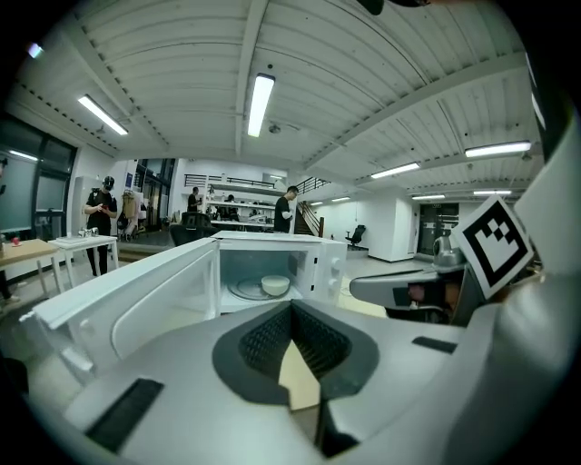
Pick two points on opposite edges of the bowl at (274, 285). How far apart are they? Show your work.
True span ≈ 9.8 cm
Edge pixels: (261, 286), (289, 286)
Span in pixels = 289 − 261 = 28 px
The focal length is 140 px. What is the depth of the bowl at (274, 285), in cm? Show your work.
Depth = focal length × true span ÷ span in pixels = 140 × 9.8 ÷ 28 = 49.0 cm
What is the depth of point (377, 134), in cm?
208.7
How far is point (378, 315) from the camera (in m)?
0.431
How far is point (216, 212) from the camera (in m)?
3.167
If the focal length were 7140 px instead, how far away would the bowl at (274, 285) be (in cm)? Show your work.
Depth = focal length × true span ÷ span in pixels = 7140 × 9.8 ÷ 28 = 2499.0 cm
